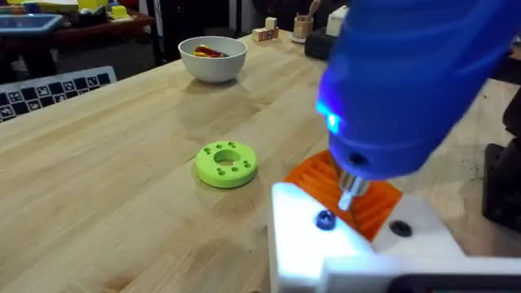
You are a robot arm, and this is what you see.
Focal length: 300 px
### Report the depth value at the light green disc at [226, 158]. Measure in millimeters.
Maybe 442 millimeters.

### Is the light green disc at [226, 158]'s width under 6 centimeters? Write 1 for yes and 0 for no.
0

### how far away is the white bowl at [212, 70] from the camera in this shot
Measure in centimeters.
I'd say 61.6 centimeters.

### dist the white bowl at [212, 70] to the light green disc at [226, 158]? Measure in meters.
Close to 0.253 meters.

